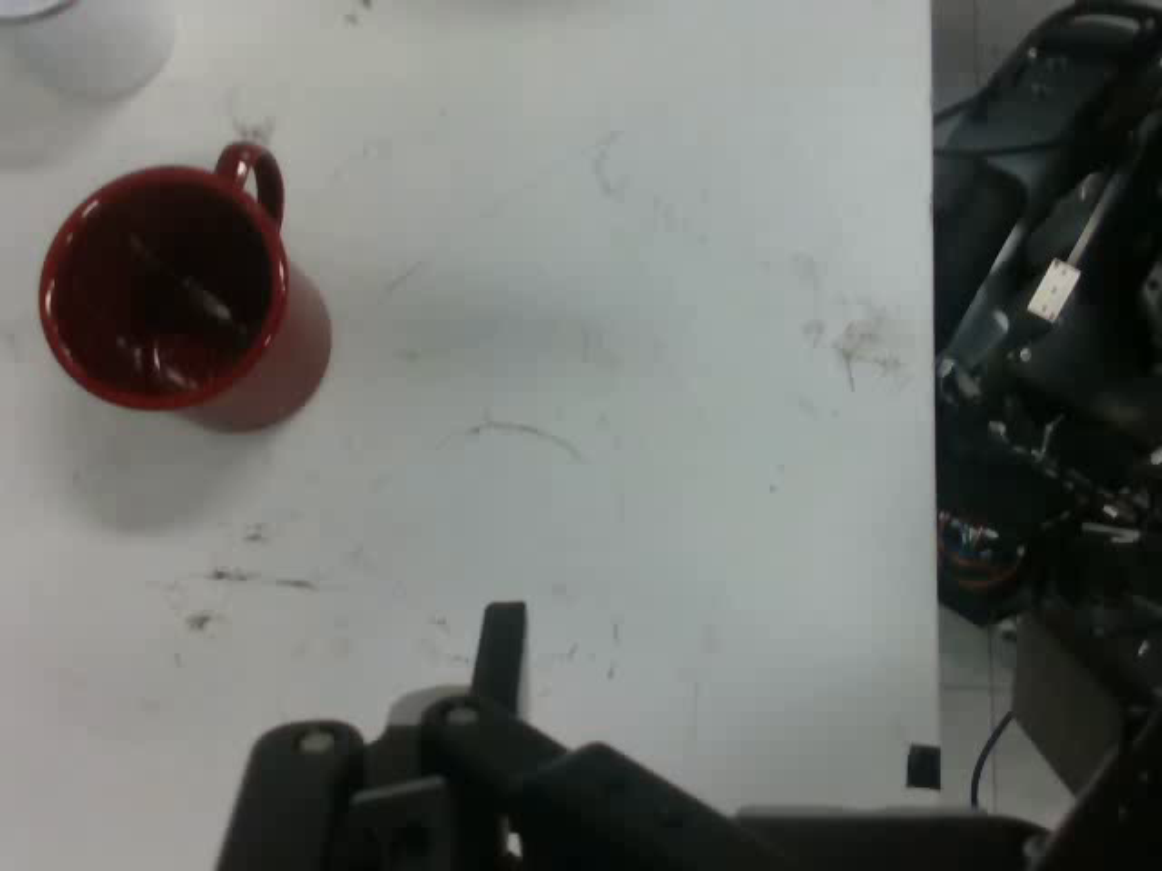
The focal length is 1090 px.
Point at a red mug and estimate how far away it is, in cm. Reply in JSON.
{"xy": [173, 293], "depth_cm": 52.6}
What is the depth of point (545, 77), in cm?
54.6
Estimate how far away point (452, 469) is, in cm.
51.6
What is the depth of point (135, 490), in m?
0.52
